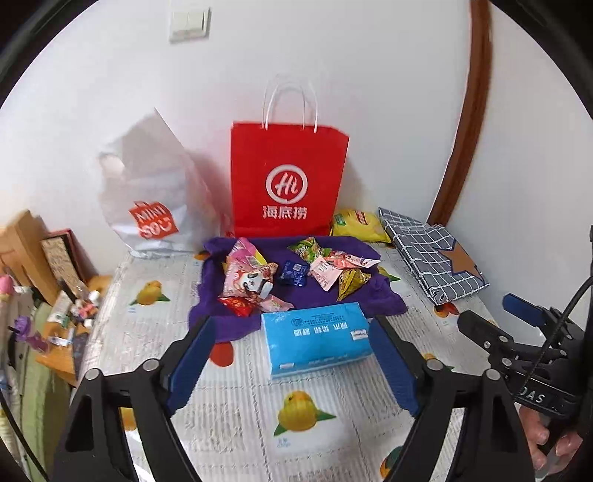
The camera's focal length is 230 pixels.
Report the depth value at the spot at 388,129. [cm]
50 cm

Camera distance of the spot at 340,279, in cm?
42 cm

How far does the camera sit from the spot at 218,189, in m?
0.53 m

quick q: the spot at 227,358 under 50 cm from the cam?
Yep

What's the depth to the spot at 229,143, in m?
0.46 m

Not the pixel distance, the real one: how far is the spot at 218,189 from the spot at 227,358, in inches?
16 in

